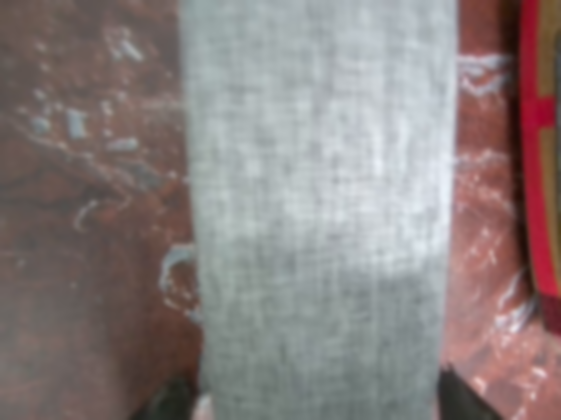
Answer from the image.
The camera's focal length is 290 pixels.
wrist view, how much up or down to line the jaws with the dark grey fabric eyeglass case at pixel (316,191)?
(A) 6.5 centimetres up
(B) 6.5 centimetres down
(A) 6.5 centimetres up

